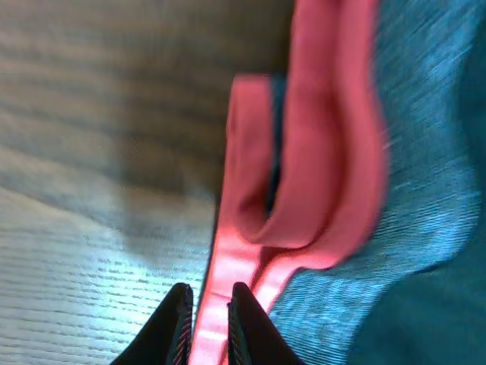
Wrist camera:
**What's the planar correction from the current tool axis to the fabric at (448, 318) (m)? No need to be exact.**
Shift 0.10 m right and 0.03 m down.

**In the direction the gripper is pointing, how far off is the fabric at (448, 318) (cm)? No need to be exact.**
Roughly 2 cm.

